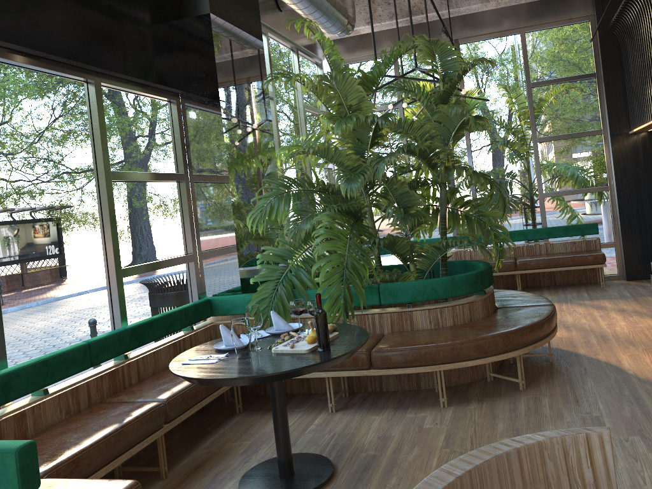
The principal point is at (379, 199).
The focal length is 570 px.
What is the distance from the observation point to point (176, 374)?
283 cm

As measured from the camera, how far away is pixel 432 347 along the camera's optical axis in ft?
12.8

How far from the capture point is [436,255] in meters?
4.93

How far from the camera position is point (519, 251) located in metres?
8.25

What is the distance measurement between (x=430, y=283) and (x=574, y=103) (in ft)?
16.2

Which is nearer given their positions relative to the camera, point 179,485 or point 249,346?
point 249,346

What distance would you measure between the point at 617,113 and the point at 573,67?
0.93m

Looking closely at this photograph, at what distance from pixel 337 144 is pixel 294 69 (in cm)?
281

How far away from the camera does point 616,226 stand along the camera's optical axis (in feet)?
26.4

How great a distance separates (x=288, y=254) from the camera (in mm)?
4767

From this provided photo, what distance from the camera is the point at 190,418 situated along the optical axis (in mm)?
4345

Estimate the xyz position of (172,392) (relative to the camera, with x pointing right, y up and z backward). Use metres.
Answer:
(-1.27, -1.19, -3.48)

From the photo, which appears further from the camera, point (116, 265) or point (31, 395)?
point (116, 265)

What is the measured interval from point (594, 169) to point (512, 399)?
5034mm

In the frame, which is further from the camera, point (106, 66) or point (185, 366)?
point (106, 66)

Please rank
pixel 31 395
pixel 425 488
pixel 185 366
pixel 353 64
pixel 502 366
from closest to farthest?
pixel 425 488
pixel 185 366
pixel 31 395
pixel 502 366
pixel 353 64

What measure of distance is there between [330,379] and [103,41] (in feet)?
9.48

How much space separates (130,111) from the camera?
14.4 feet

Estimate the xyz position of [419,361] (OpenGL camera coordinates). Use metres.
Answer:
(0.27, -1.12, -3.91)

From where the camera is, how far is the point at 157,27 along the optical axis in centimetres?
460

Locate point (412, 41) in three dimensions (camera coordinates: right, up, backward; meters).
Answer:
(0.32, 1.59, -5.71)

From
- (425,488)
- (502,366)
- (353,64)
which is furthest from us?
(353,64)

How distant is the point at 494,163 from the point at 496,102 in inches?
35.9
